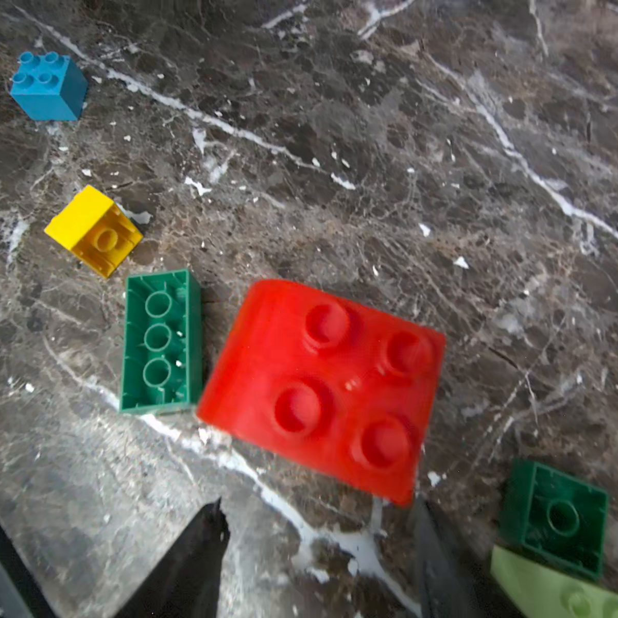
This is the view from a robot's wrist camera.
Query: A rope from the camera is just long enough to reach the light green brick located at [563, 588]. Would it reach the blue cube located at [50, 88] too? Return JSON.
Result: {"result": "no"}
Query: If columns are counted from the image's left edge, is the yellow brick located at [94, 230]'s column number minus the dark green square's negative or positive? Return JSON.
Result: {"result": "negative"}
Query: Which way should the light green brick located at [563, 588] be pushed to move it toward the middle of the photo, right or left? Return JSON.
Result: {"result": "left"}
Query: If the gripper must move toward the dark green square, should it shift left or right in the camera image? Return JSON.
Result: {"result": "right"}
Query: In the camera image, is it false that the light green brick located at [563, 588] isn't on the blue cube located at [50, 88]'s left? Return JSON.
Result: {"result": "no"}
